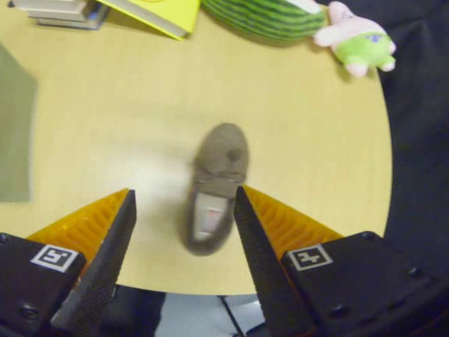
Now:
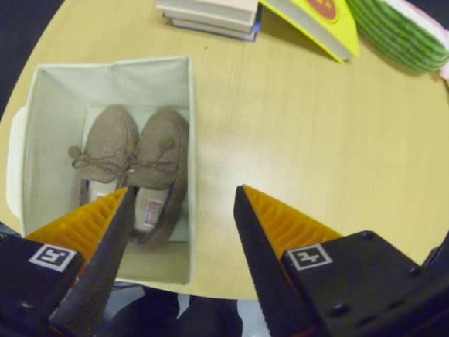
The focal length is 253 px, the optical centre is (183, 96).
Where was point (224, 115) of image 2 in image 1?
[57, 88]
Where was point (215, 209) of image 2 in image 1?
[42, 166]
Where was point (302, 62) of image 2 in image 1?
[140, 43]
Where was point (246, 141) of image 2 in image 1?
[70, 108]
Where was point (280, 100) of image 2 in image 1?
[106, 74]
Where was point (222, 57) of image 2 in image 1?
[67, 44]
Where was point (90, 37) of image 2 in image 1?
out of view
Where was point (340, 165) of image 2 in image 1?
[163, 130]
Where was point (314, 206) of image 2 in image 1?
[133, 170]
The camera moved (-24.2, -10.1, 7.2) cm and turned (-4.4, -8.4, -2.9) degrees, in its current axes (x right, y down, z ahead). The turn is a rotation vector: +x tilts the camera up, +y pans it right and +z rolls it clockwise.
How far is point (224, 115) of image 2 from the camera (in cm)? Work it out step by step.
Match in image 1: (57, 88)
Lens distortion: too large to triangulate
Depth by eye ≈ 41.0 cm
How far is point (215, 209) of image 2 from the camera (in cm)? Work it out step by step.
Match in image 1: (42, 166)
Lens distortion: too large to triangulate
Depth by eye ≈ 34.9 cm
